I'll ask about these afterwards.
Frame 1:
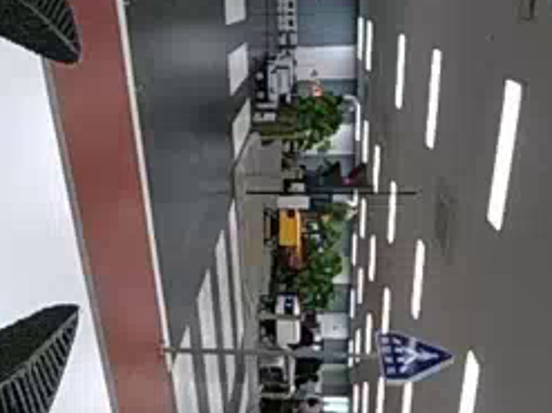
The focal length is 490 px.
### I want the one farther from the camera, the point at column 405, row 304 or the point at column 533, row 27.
The point at column 405, row 304

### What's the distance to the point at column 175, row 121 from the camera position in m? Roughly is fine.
Approx. 4.0 m

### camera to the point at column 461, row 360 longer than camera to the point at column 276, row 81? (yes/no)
No

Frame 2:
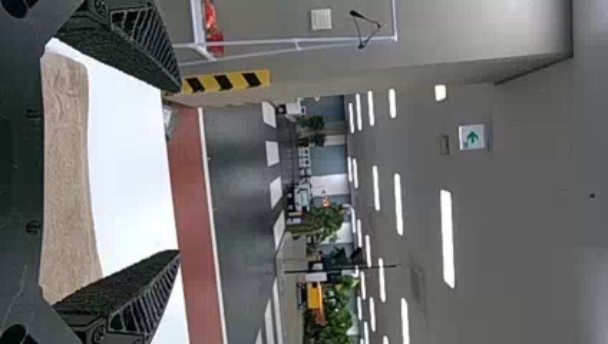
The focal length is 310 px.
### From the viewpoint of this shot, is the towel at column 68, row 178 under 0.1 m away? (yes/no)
No

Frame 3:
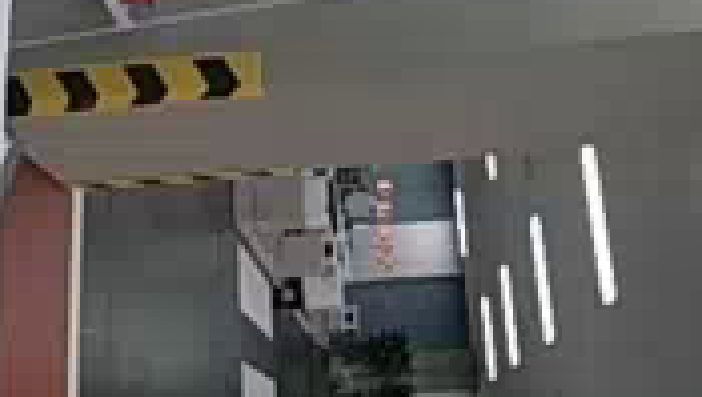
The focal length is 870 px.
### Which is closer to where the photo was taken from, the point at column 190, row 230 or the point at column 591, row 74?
The point at column 591, row 74

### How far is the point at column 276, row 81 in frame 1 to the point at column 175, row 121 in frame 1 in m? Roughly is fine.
Approx. 5.7 m

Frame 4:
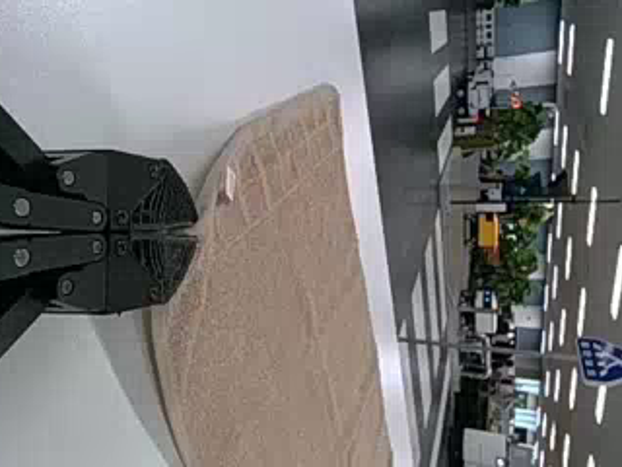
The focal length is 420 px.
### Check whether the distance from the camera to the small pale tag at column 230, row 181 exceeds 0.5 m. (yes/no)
No

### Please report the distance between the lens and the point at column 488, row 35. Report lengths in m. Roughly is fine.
Approx. 12.9 m

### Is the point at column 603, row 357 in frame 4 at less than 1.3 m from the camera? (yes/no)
No

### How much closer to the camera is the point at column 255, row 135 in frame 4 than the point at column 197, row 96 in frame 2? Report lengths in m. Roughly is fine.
2.0 m

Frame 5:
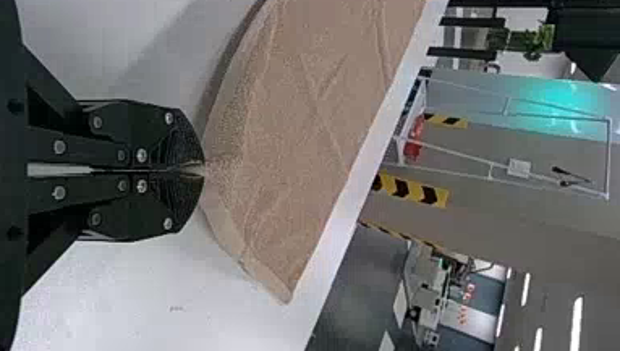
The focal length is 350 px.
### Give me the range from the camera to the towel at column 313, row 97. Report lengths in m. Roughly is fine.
Approx. 0.4 m

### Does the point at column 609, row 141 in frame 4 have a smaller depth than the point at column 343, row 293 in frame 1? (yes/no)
Yes

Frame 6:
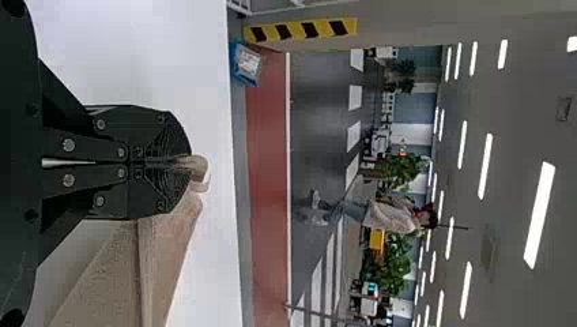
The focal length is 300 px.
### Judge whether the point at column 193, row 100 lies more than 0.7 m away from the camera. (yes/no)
No

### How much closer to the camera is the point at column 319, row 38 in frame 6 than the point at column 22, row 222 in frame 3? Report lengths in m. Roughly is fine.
0.6 m

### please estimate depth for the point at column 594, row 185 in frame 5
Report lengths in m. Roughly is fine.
Approx. 2.0 m

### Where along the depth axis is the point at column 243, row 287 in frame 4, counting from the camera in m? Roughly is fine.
Approx. 0.3 m

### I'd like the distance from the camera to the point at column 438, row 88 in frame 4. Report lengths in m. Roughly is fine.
Approx. 6.4 m

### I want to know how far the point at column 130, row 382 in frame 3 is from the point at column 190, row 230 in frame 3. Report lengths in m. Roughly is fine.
Approx. 1.5 m

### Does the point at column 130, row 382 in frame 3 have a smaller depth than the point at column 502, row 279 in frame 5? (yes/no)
Yes

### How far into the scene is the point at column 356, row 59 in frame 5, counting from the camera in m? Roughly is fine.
Approx. 0.5 m

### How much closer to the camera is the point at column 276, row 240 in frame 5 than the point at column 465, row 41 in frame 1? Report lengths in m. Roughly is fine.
4.5 m

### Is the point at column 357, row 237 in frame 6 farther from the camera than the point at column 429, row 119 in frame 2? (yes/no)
Yes

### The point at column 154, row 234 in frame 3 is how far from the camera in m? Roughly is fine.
Approx. 4.3 m

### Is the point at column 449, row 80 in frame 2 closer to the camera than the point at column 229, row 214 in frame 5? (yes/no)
No

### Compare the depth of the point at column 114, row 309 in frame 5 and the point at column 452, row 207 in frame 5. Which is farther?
The point at column 452, row 207 in frame 5

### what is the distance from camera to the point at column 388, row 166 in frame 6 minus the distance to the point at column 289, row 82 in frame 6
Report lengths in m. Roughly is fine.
Approx. 5.9 m

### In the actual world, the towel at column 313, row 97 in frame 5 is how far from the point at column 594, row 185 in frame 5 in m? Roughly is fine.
Approx. 2.3 m

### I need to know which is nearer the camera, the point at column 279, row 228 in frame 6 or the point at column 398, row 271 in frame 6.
The point at column 279, row 228 in frame 6

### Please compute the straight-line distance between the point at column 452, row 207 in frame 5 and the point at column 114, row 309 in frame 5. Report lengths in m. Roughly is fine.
Approx. 2.2 m

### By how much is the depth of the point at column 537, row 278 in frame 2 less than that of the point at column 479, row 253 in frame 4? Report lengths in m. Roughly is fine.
8.2 m

